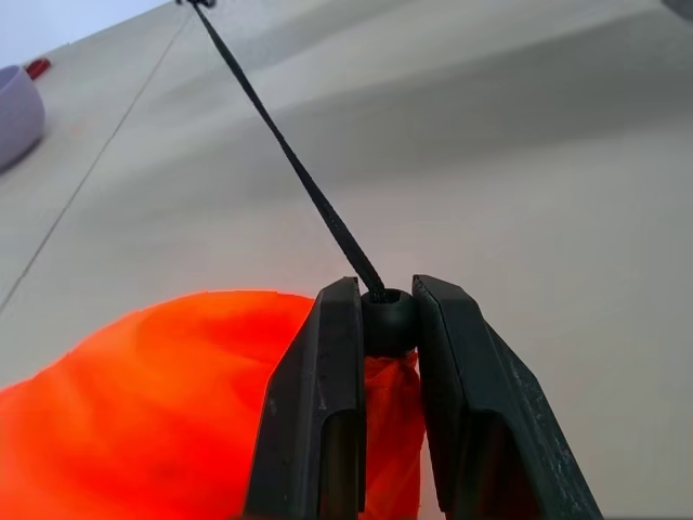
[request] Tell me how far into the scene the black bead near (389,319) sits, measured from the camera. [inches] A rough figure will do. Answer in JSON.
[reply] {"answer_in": 3}
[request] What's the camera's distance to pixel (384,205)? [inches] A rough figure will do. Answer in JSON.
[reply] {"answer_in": 7}
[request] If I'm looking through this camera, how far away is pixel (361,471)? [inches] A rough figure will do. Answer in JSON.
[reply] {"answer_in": 3}
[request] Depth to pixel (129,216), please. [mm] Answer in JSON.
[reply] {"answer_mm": 261}
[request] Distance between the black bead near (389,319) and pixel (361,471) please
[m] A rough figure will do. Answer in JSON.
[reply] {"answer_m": 0.03}
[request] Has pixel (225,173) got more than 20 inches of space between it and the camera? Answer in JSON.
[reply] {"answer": false}
